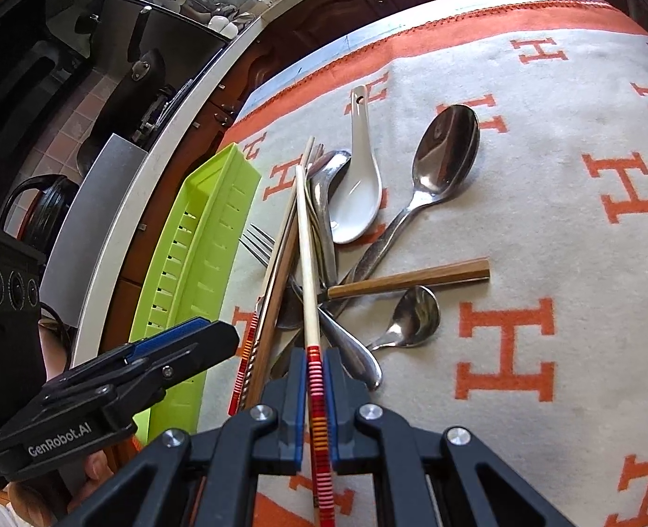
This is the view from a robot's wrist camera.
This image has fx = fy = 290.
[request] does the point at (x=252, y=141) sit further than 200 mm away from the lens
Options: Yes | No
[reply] Yes
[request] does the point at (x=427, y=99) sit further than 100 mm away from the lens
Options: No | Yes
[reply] Yes
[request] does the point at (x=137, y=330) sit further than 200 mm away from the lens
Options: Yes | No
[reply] Yes
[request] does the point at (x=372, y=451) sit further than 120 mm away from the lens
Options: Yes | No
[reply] No
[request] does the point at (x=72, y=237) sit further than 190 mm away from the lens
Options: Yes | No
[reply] Yes
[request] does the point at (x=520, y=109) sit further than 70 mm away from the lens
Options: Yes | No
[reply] Yes
